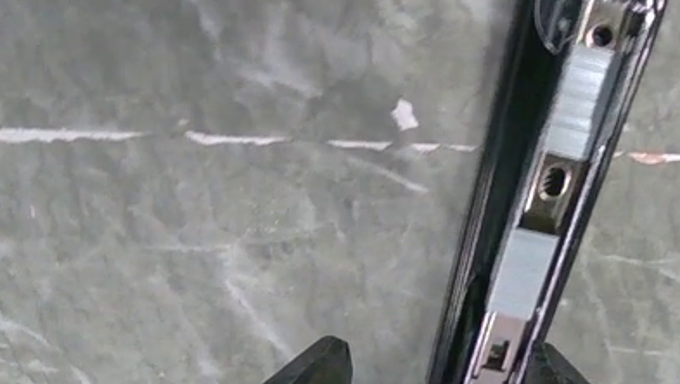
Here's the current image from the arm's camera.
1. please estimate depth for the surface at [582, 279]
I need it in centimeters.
around 22 centimeters
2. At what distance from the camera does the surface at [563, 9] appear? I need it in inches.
around 7 inches
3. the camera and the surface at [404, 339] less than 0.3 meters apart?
yes
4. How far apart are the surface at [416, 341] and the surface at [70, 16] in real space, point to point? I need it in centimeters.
around 14 centimeters
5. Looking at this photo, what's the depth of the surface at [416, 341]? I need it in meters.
around 0.24 meters
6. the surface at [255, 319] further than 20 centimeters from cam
yes
